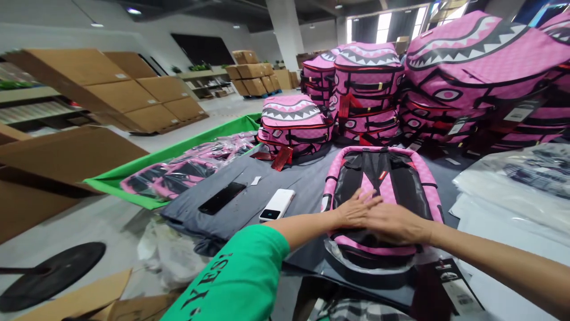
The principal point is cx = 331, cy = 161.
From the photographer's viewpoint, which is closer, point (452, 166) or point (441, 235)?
point (441, 235)

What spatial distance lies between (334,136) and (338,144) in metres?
0.092

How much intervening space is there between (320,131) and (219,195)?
0.554 metres

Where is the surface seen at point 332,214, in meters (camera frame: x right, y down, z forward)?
(0.003, 0.181, 0.357)

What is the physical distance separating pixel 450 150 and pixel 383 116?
15.85 inches

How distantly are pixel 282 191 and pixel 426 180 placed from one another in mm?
490

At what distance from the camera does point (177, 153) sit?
1.446 meters

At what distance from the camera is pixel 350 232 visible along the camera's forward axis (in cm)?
36.2

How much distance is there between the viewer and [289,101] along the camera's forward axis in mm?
793

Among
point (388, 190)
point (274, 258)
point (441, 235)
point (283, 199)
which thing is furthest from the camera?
point (283, 199)

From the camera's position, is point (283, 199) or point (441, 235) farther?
point (283, 199)

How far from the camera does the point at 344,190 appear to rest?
0.480 metres

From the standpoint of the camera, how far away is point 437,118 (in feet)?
2.046

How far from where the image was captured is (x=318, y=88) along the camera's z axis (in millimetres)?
942

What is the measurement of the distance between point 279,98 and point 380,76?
56.2cm

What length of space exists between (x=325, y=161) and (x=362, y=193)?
316 mm

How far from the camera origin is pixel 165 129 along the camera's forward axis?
3.420 meters

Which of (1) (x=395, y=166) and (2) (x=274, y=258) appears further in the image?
(1) (x=395, y=166)

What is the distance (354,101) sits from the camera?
641 mm

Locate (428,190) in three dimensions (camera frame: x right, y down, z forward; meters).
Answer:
(0.284, 0.114, 0.410)

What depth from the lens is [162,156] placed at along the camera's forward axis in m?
1.360

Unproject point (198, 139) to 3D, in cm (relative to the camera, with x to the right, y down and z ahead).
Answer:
(-158.1, -34.9, 165.9)

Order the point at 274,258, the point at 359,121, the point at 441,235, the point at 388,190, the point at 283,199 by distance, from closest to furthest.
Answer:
the point at 274,258, the point at 441,235, the point at 388,190, the point at 283,199, the point at 359,121
